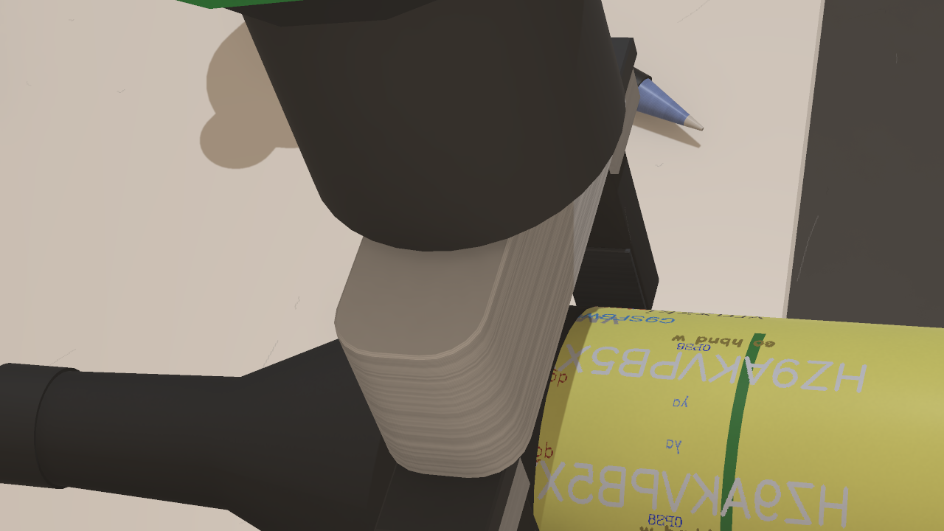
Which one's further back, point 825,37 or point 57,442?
Point 825,37
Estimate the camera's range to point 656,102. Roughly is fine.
101 centimeters
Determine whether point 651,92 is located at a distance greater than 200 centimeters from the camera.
No
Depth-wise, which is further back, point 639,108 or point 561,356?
Point 639,108
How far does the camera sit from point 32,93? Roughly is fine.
104 centimeters
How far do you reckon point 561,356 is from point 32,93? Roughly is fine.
62 centimeters
